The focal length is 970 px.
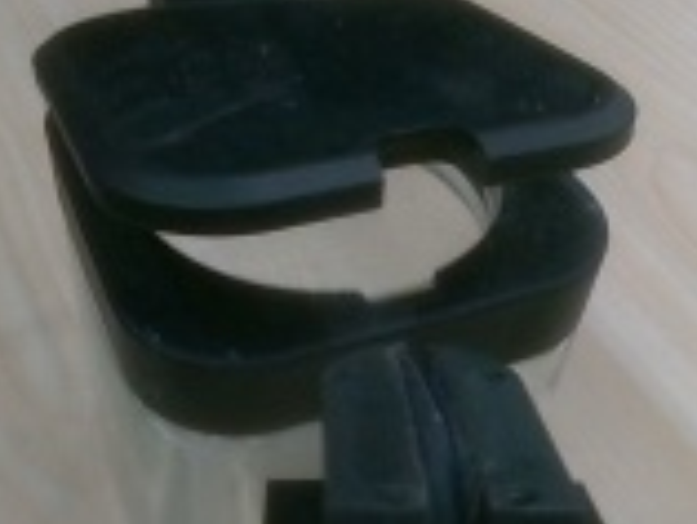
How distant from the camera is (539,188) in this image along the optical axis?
0.15 meters

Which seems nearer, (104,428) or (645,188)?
(104,428)

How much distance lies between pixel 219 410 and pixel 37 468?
0.09m

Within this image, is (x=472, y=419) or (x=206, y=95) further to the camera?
(x=206, y=95)

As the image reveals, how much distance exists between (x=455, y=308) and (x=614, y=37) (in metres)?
0.25

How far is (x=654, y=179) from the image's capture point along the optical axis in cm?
29.5

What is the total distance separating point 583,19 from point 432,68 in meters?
0.23

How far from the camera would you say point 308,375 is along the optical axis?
0.404ft

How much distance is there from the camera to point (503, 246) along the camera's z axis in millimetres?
138

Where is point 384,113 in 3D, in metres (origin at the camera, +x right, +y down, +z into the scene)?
(0.005, -0.021, 0.143)

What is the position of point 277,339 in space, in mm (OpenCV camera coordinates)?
(-9, 10, 122)

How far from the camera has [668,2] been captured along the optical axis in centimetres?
37.7

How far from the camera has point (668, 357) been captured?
0.24 metres

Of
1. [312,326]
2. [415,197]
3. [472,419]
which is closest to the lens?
[472,419]

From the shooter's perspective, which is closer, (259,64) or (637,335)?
(259,64)

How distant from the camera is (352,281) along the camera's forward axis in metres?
0.25

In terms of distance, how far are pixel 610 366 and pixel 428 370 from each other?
152 millimetres

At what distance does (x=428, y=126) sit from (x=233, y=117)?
28 mm

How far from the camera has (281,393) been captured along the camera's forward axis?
0.12 m

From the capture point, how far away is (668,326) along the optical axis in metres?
0.25

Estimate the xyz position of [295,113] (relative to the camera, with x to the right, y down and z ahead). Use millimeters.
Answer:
(-8, -21, 142)

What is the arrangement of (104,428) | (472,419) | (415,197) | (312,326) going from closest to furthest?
(472,419) < (312,326) < (104,428) < (415,197)

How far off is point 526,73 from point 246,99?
0.04 m
